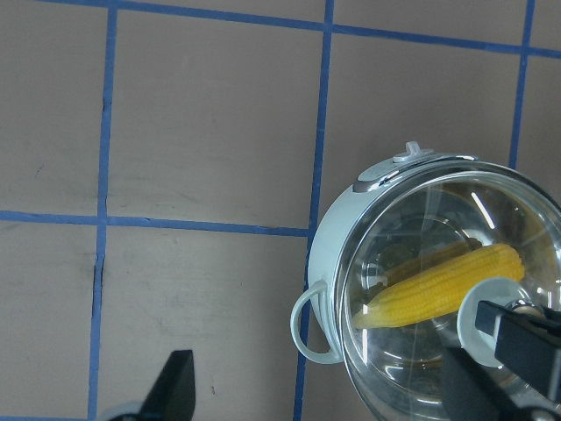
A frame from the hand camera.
With the gripper as reference, the corn at (433,293) sits to the right.
The forward distance from the fingertips along the approach axis to the corn at (433,293) is 234 millimeters.
